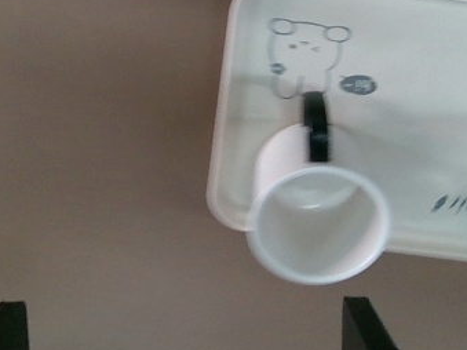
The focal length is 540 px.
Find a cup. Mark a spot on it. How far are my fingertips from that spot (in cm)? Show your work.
Where the fingertips would meet: pixel (188, 311), depth ≈ 16.4 cm
Cup: pixel (320, 226), depth ≈ 43.6 cm
Ahead = object depth - fingertip depth = 43.6 - 16.4 = 27.2 cm
Right of the fingertips ≈ 9.1 cm
Down from the fingertips ≈ 3.4 cm
Distance = sqrt(ahead^2 + right^2 + down^2) = sqrt(27.2^2 + 9.1^2 + 3.4^2) = 28.9 cm
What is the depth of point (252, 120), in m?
0.42
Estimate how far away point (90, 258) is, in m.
0.49
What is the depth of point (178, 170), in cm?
44.6
